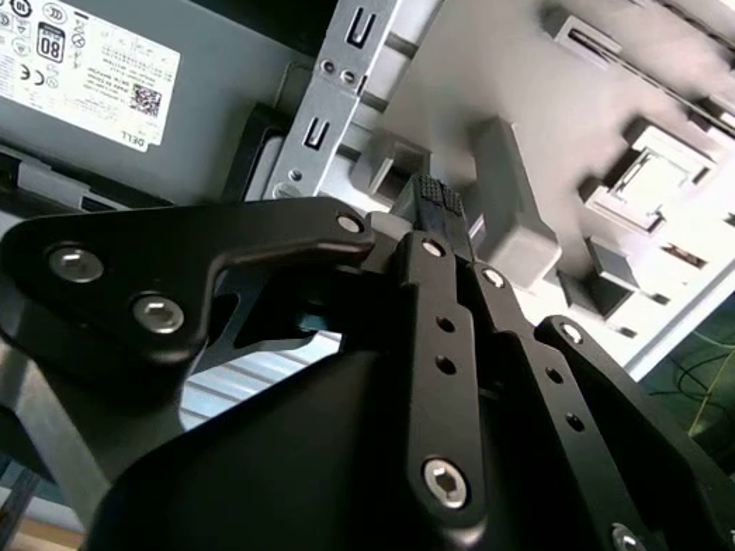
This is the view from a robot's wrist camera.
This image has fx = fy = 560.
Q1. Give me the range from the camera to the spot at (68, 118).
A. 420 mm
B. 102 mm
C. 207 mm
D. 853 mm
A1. C.

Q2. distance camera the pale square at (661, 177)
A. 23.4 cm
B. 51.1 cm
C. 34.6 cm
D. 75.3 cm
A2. C.

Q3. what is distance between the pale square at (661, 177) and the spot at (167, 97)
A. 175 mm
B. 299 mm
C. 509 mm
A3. B.

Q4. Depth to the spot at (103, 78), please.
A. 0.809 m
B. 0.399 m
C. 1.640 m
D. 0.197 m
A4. D.

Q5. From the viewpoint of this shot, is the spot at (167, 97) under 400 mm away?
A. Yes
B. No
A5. A.

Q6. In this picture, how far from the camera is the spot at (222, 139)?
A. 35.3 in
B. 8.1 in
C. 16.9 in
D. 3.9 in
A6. B.

